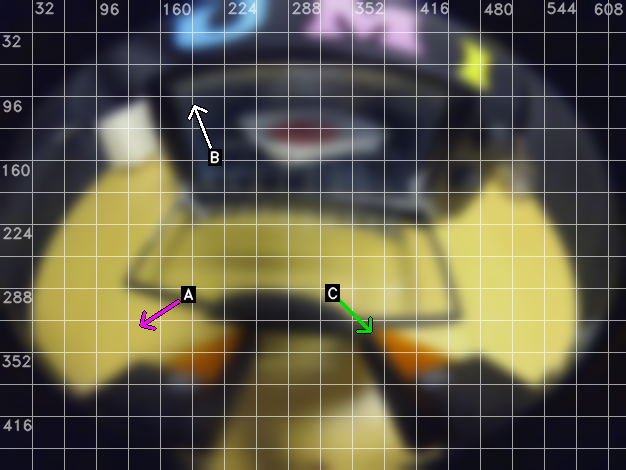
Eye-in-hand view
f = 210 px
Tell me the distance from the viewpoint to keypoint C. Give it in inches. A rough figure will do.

5

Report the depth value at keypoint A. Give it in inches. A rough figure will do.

5

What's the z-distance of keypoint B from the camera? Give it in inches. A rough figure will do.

6

